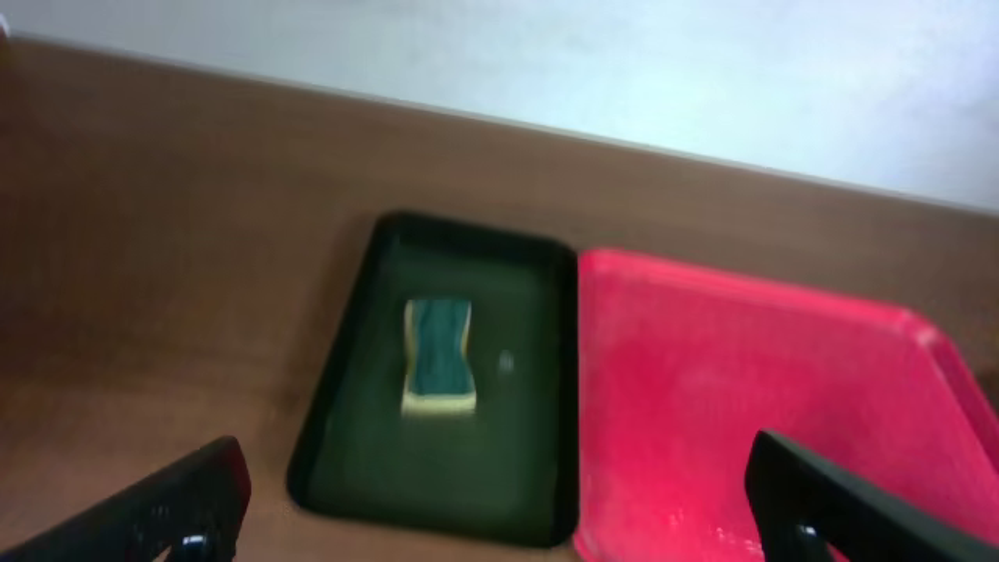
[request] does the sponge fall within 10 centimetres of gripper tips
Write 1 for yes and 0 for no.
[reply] 0
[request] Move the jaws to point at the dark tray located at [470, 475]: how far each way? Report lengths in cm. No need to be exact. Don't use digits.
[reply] Left two centimetres and down twenty-one centimetres
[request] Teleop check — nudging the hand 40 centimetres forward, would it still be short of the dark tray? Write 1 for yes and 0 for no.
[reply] 0
